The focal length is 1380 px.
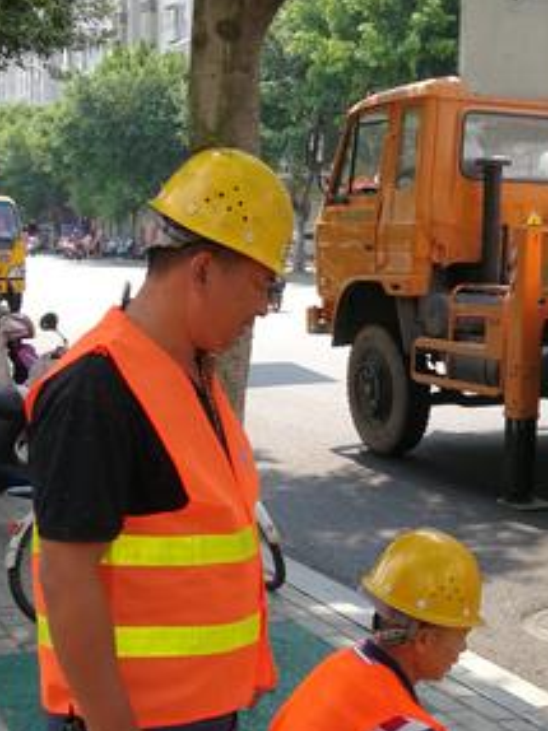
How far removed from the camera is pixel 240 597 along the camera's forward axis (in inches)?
91.3

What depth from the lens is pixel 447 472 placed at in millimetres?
9867

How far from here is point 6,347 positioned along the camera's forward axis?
27.4 feet

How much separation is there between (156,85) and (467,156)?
148 feet

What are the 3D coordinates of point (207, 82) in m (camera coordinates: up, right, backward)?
(1.30, -0.30, -6.37)

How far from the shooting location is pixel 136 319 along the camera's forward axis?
2.26 meters

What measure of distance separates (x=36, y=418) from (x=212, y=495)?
30 cm

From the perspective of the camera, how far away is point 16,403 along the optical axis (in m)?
7.49

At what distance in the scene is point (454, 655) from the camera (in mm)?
2829

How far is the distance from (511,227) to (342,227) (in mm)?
1560

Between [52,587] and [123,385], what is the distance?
0.33m

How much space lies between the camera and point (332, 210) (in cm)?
1061

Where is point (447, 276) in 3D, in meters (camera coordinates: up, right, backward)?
(0.63, 1.22, -9.68)

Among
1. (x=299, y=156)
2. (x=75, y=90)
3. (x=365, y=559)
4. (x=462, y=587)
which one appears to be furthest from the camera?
(x=75, y=90)

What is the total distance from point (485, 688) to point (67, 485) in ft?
10.9

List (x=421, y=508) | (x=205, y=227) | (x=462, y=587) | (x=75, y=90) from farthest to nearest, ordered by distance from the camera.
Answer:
(x=75, y=90) > (x=421, y=508) > (x=462, y=587) > (x=205, y=227)

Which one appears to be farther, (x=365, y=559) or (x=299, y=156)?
(x=299, y=156)

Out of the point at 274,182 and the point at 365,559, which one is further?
the point at 365,559

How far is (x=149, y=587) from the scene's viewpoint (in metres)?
2.20

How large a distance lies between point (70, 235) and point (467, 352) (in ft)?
189

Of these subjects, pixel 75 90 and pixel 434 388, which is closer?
pixel 434 388

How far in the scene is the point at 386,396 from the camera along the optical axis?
10.3 metres

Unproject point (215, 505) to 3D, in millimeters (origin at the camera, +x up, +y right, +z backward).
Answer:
(-225, -93, -2226)
